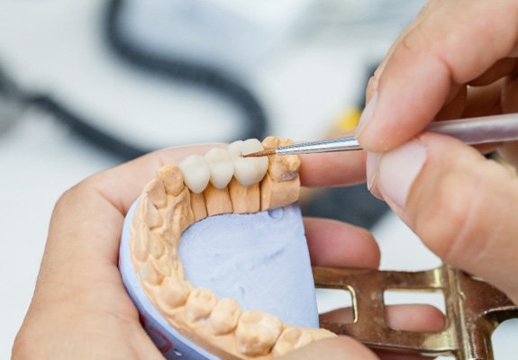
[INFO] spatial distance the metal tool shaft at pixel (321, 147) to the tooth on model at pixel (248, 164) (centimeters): 3.0
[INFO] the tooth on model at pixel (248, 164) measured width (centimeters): 0.9
